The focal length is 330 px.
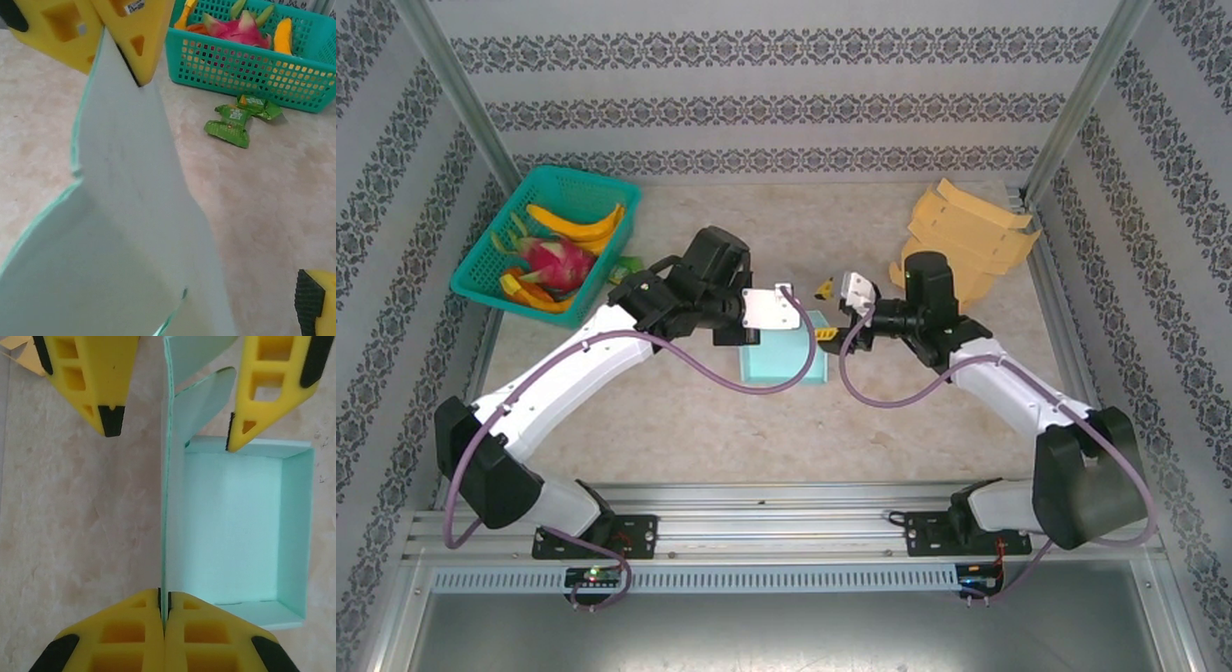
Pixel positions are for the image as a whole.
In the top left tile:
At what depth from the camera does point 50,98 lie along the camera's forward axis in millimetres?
488

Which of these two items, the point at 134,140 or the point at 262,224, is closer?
the point at 134,140

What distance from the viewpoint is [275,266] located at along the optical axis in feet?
1.10

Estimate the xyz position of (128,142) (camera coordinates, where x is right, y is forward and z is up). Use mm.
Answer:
(-10, 80, 6)

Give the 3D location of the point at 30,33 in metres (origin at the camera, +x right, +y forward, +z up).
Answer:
(-0.042, 0.101, 0.041)

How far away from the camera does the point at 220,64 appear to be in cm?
50.9

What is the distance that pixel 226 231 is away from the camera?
36.0 centimetres

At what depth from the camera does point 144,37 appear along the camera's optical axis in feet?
0.34

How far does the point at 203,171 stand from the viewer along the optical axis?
0.42 m

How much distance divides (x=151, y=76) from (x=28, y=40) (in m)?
0.04

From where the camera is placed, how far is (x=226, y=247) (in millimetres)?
346

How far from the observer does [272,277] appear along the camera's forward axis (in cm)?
32.6

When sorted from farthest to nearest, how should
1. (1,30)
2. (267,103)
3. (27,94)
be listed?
(1,30) > (267,103) > (27,94)

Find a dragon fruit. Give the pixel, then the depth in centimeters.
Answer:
(243,25), 53.1 centimeters

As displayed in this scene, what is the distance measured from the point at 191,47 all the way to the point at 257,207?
0.861 ft

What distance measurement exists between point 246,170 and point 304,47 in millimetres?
401

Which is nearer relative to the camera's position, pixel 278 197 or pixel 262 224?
pixel 262 224

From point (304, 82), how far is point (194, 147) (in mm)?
221
